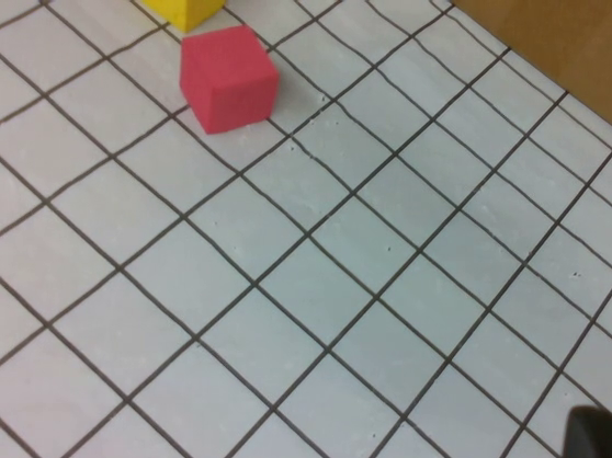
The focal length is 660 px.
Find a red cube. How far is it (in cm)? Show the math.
Location: (227, 80)
Opposite edges: (217, 30), (241, 126)
Size in the image = √((241 − 217)² + (126 − 30)²) = 99 px
True size ≈ 4.9 cm
Depth = focal length × true size ÷ size in the image = 660 × 4.9 ÷ 99 = 32.7 cm
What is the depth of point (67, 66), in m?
0.339
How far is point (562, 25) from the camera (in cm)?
39.8
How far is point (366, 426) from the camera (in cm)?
30.1
